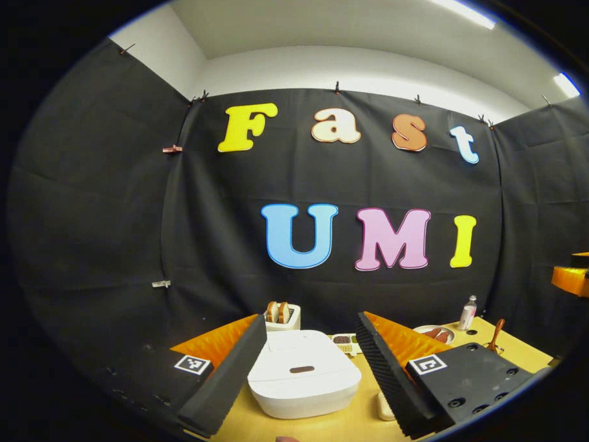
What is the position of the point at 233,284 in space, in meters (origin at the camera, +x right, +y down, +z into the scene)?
(-0.291, 0.338, 0.896)

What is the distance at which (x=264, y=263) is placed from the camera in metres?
0.898

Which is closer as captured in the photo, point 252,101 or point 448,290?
point 448,290

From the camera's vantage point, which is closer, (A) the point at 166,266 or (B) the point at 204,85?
(A) the point at 166,266

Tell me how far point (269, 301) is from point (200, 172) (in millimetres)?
778

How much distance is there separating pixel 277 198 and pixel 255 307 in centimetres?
58.7

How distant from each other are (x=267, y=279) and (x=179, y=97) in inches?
49.59

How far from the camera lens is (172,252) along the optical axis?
2.875 ft

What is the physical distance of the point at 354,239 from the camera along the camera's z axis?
0.867 meters

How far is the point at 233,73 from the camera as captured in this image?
0.995m

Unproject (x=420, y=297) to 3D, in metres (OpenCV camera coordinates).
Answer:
(0.577, 0.403, 0.758)

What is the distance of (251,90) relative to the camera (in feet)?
3.200

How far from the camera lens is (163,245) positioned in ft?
2.806

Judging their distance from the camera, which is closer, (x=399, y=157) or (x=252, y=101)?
(x=399, y=157)

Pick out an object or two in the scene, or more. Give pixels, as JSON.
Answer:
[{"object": "table", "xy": [339, 431]}]

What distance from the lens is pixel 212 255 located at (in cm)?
90.9

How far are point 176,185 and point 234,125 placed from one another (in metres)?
0.463

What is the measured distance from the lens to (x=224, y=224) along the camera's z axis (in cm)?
91.6
